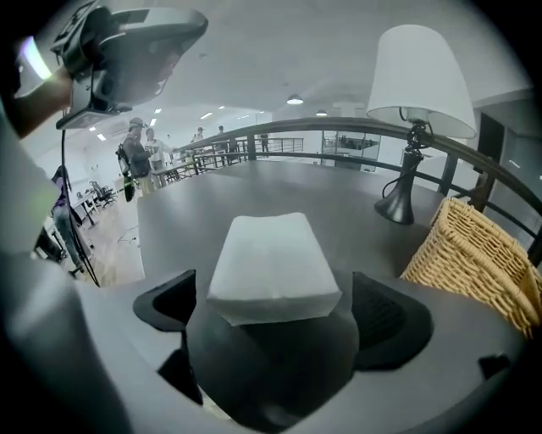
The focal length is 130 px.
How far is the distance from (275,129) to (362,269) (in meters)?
1.005

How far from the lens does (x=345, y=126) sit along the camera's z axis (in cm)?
59.1

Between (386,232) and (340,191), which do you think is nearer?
(386,232)

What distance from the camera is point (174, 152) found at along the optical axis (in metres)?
2.189

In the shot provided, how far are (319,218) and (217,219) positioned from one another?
0.214m

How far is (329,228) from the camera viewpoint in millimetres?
216

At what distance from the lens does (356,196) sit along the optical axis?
32.7 centimetres

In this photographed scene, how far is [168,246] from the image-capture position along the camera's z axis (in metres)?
0.197

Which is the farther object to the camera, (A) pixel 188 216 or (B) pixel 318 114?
(B) pixel 318 114

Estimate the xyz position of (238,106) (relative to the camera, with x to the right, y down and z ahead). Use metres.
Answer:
(-1.181, -3.841, 3.721)

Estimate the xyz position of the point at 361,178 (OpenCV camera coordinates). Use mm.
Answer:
(391, -155, 483)

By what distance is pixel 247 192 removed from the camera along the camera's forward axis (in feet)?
1.270

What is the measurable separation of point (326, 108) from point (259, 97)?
10.271ft

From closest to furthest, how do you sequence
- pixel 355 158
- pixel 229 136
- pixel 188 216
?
pixel 188 216 → pixel 355 158 → pixel 229 136

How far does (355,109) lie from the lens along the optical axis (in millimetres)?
4194

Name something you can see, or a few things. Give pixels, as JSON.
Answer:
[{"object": "white packet", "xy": [272, 266]}]

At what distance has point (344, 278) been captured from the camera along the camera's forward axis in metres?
0.131

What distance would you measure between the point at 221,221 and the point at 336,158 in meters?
0.806
